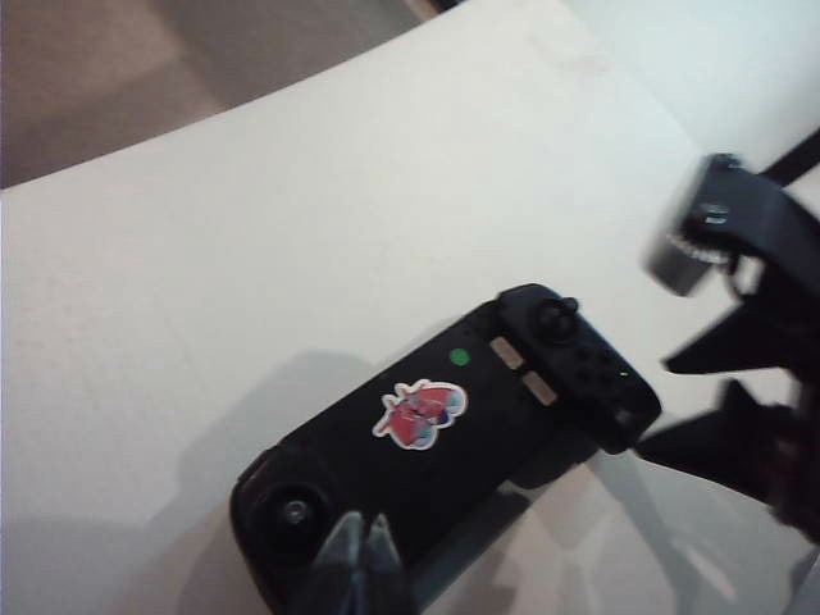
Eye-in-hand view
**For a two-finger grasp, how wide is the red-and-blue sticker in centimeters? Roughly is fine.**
4 centimetres wide.

